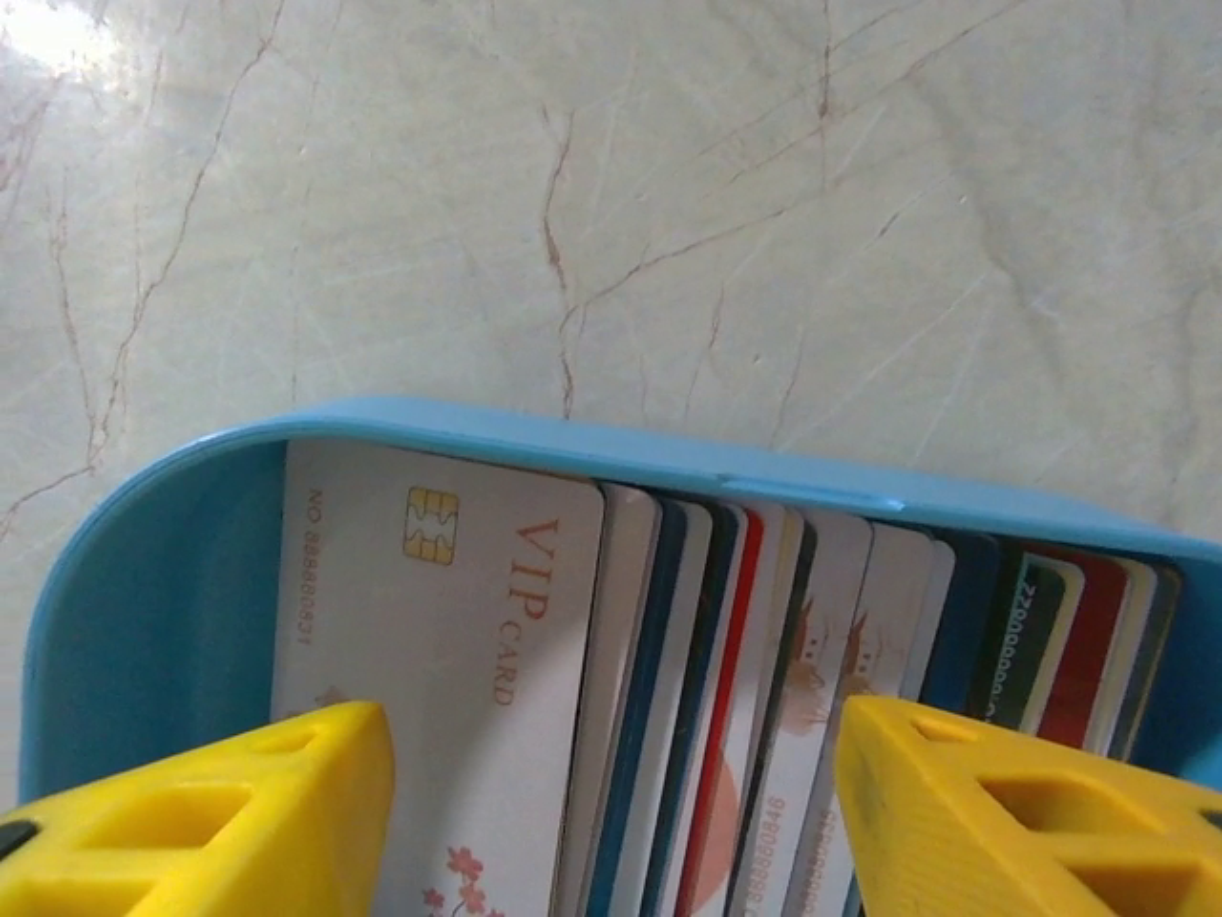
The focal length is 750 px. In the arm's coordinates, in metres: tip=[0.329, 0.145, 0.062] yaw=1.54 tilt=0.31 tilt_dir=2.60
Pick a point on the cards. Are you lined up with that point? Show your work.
Cards: pixel (726, 669)
Where the gripper would land: (589, 660)
Error right in the picture ≈ 0.022 m
Error up in the picture ≈ -0.003 m
Picture right, in the arm's axes = (cos(yaw), sin(yaw)) = (cos(1.54), sin(1.54)) = (0.031, 1.000)
Picture up, in the arm's axes = (-sin(yaw), cos(yaw)) = (-1.000, 0.031)
Move = error right × picture right + error up × picture up = 0.022 × (0.031, 1.000) + (-0.003) × (-1.000, 0.031) = (0.004, 0.022) m
Target = tip + move = (0.329, 0.145) + (0.004, 0.022) = (0.333, 0.167) m
Distance to move = √(0.004² + 0.022²) = 0.022 m
Lined up (within 0.02 m)? 0.022 ≥ 0.02, so no
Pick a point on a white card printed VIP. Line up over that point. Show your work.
White card printed VIP: pixel (440, 631)
Where the gripper would land: (589, 660)
Error right in the picture ≈ -0.023 m
Error up in the picture ≈ 0.003 m
Picture right, in the arm's axes = (cos(yaw), sin(yaw)) = (cos(1.54), sin(1.54)) = (0.031, 1.000)
Picture up, in the arm's axes = (-sin(yaw), cos(yaw)) = (-1.000, 0.031)
Move = error right × picture right + error up × picture up = -0.023 × (0.031, 1.000) + 0.003 × (-1.000, 0.031) = (-0.004, -0.023) m
Target = tip + move = (0.329, 0.145) + (-0.004, -0.023) = (0.325, 0.122) m
Distance to move = √((-0.004)² + (-0.023)²) = 0.023 m
Lined up already (within 0.02 m)? 0.023 ≥ 0.02, so no
